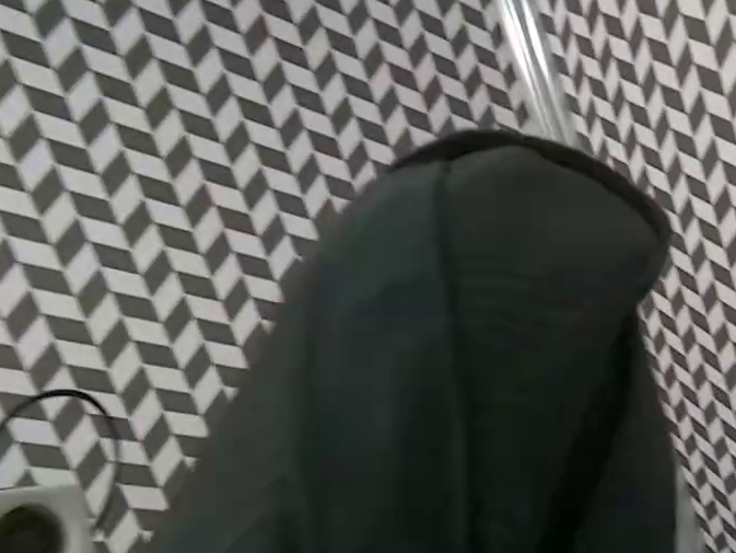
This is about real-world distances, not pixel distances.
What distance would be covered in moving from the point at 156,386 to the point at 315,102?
0.27 metres

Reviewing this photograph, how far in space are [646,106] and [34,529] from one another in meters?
0.59

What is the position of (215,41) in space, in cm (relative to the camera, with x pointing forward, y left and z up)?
(67.5, 11.9, 18.2)

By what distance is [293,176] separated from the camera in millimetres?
688

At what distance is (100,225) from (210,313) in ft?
0.34

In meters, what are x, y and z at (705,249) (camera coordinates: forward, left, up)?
(0.640, -0.316, 0.024)

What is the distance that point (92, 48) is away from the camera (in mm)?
646

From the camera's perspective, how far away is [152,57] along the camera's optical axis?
0.66m

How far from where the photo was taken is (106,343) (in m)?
0.63

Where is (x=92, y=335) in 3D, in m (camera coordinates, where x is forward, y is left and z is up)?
(0.628, 0.208, -0.047)

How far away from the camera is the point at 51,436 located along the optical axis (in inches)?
24.36

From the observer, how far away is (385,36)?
72.5cm

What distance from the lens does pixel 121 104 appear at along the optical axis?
64.6cm

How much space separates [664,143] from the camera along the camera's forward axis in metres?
0.65

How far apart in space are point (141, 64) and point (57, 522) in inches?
18.61

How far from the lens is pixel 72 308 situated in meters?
0.62
